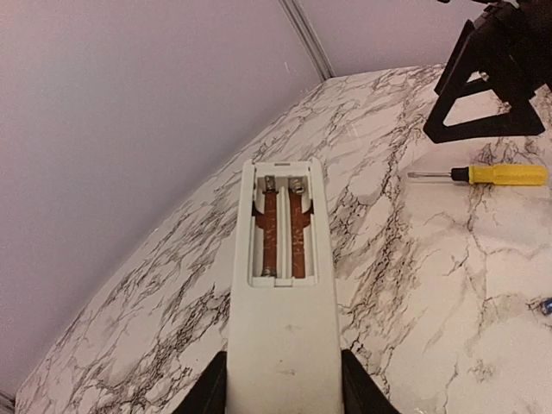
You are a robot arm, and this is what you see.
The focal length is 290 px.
**What depth does the camera see point (416, 301) at?**
about 0.197 meters

**I want to know how far point (67, 309) is from the camera.**
about 0.472 meters

**What's the distance between point (65, 86) and point (416, 301)?**
about 0.628 meters

**If you stretched a string from point (357, 71) straight to point (67, 309), how long would it be?**
about 0.907 meters

